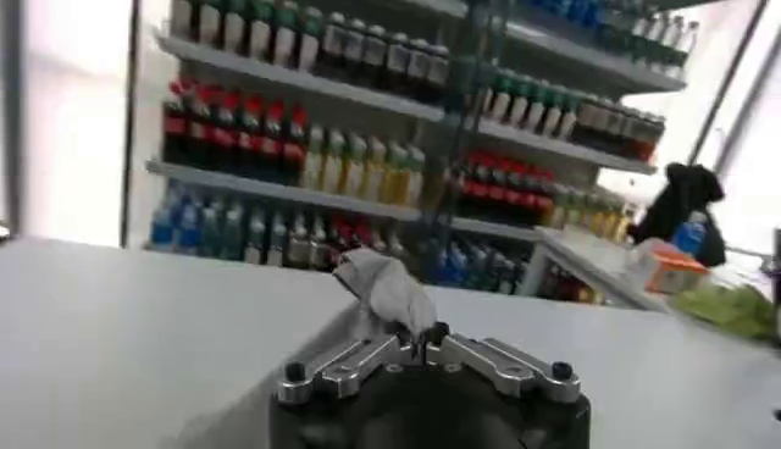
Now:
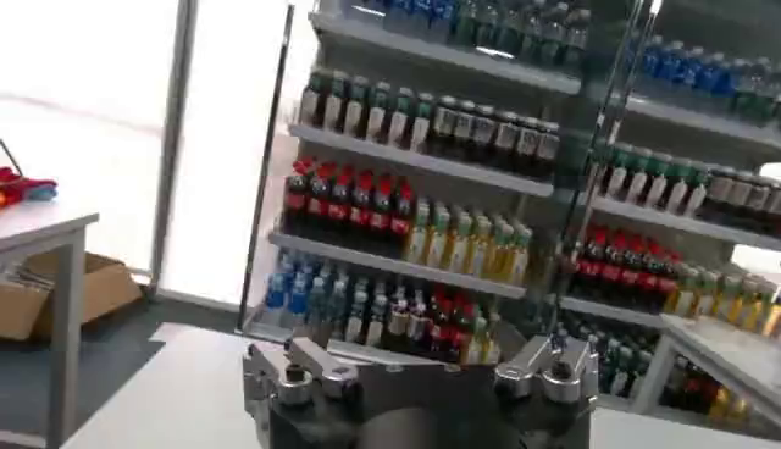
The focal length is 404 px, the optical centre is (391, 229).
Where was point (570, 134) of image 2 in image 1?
[458, 59]
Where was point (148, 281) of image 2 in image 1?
[7, 232]
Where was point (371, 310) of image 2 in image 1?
[269, 240]
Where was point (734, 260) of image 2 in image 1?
[599, 180]
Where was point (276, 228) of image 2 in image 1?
[155, 156]
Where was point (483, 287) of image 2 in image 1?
[381, 211]
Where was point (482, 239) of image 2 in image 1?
[377, 164]
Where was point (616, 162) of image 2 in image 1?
[500, 88]
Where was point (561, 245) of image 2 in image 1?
[450, 169]
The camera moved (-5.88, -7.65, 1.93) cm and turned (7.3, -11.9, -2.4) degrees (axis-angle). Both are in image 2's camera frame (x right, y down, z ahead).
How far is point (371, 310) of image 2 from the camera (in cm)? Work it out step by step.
Same point in image 1: (269, 240)
Lens distortion: small
Corrected for the turn = (269, 240) rotated by (-7.3, 11.9, 2.4) degrees = (354, 287)
Disparity in y = 287 − 310 = -23 px
Pixels from centre = 287 − 229 = 58 px
Depth = (focal length × move down − pixels from centre × move ahead) ÷ disparity = (404 × (-7.65) − 58 × 1.93) ÷ (-23) = (-3090.6 − 111.94) ÷ (-23) = -3202.54 ÷ (-23) = 139.2 cm
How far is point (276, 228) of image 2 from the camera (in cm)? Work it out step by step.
Same point in image 1: (155, 156)
Lens distortion: small
Corrected for the turn = (155, 156) rotated by (-7.3, 11.9, 2.4) degrees = (261, 205)
Disparity in y = 205 − 228 = -23 px
Pixels from centre = 205 − 229 = -24 px
Depth = (focal length × move down − pixels from centre × move ahead) ÷ disparity = (404 × (-7.65) − (-24) × 1.93) ÷ (-23) = (-3090.6 − (-46.32)) ÷ (-23) = -3044.28 ÷ (-23) = 132.4 cm
